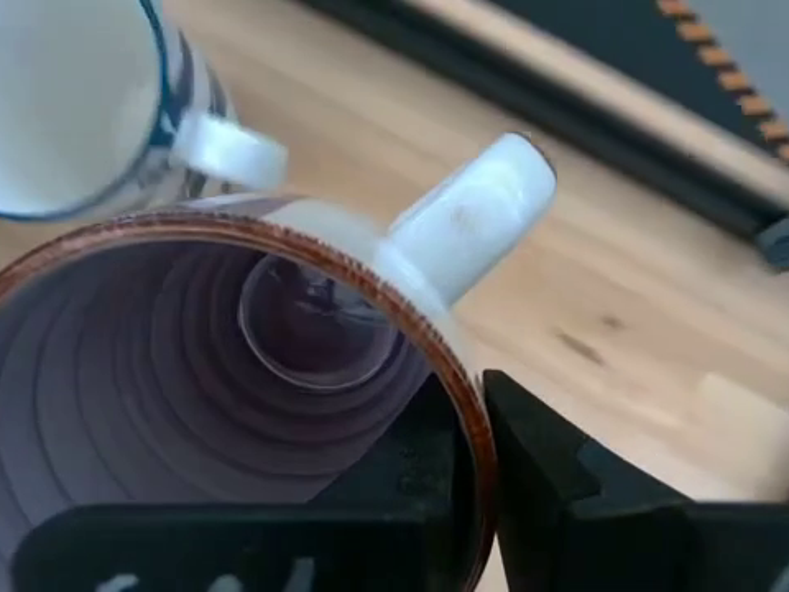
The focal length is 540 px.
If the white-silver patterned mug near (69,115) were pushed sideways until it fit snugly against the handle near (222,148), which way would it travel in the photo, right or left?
right
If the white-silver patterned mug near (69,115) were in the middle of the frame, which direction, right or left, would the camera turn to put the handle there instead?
right
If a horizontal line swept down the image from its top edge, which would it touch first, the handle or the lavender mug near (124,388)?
the handle
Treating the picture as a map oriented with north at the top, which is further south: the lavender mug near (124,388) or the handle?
the lavender mug
